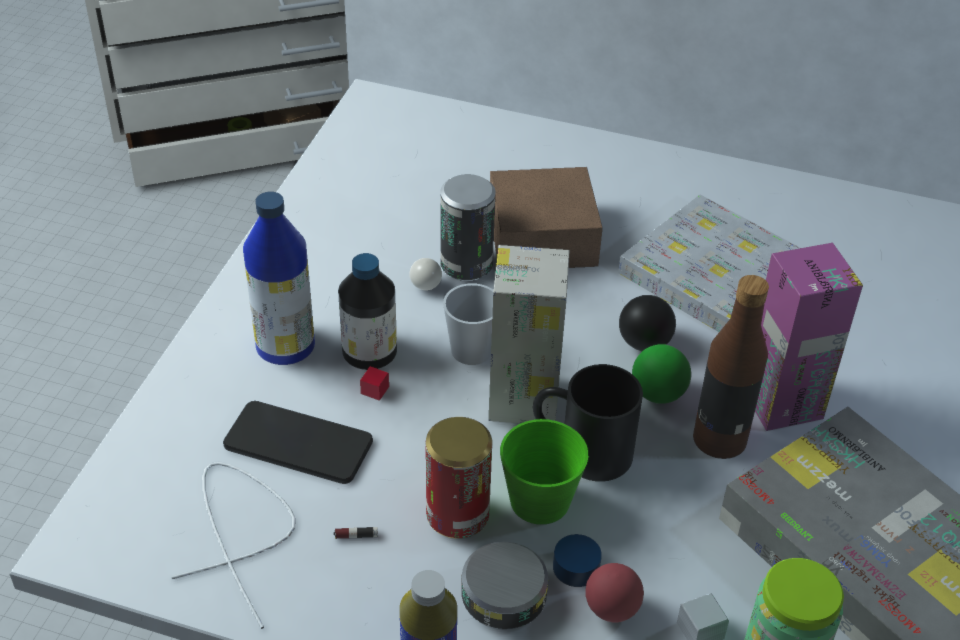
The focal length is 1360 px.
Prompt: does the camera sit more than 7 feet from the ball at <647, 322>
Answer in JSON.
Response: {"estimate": false}

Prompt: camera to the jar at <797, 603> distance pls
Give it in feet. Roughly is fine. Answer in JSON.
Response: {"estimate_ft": 4}

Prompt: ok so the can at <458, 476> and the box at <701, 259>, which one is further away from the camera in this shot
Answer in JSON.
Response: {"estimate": "box"}

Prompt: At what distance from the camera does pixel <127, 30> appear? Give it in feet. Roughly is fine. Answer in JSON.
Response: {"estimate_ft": 8}

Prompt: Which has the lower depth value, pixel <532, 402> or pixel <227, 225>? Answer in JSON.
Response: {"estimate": "pixel <532, 402>"}

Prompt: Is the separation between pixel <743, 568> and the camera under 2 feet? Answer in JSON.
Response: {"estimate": false}

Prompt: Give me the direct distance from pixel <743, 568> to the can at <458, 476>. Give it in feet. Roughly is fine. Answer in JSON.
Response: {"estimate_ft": 1}

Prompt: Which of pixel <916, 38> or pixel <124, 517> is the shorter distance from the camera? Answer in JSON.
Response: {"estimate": "pixel <124, 517>"}

